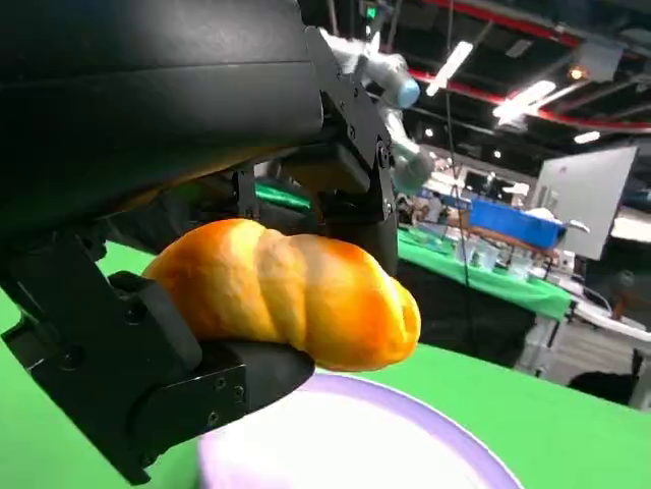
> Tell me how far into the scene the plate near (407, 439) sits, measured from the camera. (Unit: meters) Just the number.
0.291
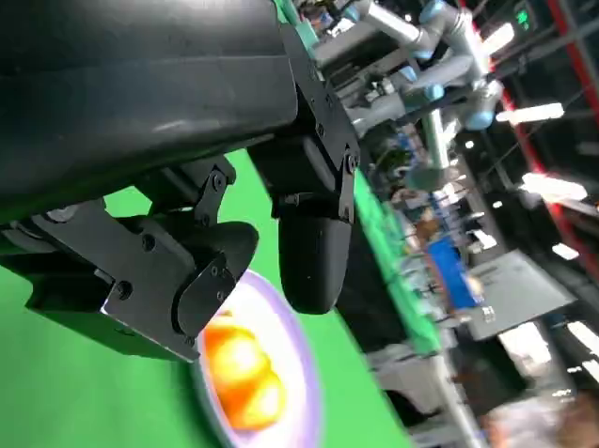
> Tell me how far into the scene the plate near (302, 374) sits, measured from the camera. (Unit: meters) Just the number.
0.420
